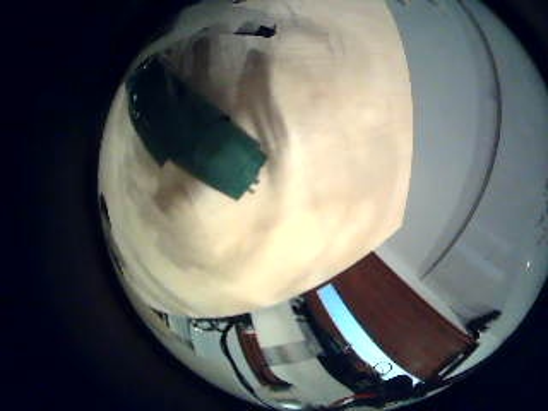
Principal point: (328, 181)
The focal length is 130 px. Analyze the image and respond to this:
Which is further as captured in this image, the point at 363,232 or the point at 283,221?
the point at 363,232

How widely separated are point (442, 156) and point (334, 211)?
648 mm

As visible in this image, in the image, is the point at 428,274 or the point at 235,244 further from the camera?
the point at 428,274

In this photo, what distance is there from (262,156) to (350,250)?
0.190 metres

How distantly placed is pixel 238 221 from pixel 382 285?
4.960 feet

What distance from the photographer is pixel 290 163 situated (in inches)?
3.92

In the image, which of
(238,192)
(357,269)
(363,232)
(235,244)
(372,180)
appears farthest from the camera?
(357,269)

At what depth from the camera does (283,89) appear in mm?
76

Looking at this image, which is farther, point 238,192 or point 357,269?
point 357,269

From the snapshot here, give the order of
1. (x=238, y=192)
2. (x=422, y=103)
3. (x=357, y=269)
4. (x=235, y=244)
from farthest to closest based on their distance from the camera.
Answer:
(x=357, y=269), (x=422, y=103), (x=235, y=244), (x=238, y=192)

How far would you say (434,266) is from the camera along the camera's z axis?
732 millimetres

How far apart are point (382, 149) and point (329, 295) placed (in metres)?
1.689

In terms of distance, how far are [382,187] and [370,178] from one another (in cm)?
3.2

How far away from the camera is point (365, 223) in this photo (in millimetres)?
182

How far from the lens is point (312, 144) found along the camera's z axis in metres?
0.102

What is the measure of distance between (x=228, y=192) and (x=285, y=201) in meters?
0.053

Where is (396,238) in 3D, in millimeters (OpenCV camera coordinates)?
(614, 539, 1056)

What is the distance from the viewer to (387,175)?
0.544ft

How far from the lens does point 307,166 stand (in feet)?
0.353

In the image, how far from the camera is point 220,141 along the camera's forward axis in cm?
5.0

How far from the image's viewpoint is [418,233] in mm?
796

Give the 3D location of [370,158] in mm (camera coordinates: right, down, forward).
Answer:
(45, -25, 139)

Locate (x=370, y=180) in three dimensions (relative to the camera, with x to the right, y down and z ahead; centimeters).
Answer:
(4.9, 0.0, 15.2)
